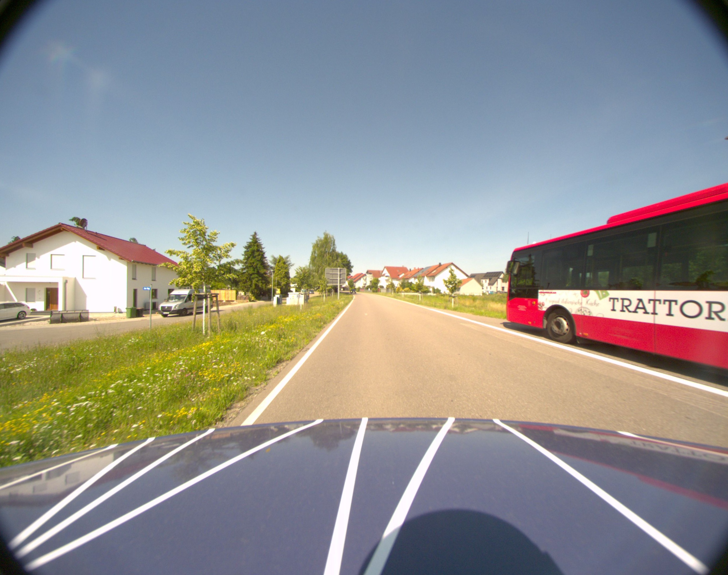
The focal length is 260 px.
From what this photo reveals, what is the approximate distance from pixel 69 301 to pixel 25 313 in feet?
9.81

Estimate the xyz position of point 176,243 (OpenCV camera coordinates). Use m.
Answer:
(-5.93, -1.45, 8.02)

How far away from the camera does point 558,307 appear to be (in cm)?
694

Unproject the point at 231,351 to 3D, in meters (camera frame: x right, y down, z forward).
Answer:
(-3.28, 1.49, 6.25)

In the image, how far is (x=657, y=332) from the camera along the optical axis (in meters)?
4.63

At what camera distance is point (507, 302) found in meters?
9.37

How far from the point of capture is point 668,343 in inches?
175

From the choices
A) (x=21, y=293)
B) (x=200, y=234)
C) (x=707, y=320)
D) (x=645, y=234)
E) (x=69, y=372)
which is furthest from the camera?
(x=21, y=293)

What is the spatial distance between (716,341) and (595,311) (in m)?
1.99

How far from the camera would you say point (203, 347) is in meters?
7.21

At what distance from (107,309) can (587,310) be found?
3526 centimetres

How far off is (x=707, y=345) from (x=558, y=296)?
3.09 m

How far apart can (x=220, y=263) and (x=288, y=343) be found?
4083mm

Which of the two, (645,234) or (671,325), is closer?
(671,325)

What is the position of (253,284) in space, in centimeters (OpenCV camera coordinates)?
(-2187, -114, 4990)

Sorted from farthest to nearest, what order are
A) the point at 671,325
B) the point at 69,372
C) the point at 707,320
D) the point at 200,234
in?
the point at 200,234
the point at 69,372
the point at 671,325
the point at 707,320

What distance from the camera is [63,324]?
18987mm

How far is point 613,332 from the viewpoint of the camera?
213 inches

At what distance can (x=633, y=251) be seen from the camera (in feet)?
23.5

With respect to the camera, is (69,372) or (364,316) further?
(364,316)

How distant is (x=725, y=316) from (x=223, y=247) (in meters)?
12.5

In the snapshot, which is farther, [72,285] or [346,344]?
[72,285]

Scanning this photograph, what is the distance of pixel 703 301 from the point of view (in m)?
4.01
